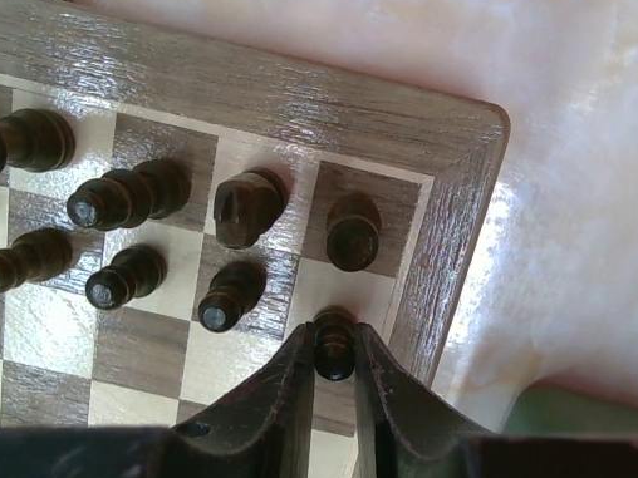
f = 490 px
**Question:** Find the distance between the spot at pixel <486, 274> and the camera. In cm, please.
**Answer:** about 17.6 cm

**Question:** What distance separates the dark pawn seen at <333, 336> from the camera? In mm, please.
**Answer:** about 142 mm

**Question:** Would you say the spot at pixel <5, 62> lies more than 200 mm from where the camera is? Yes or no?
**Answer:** no

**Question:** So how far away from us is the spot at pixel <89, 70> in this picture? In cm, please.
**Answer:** about 14.7 cm

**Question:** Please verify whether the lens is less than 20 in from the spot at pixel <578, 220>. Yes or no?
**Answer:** yes

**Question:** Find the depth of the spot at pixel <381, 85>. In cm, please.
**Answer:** about 14.1 cm

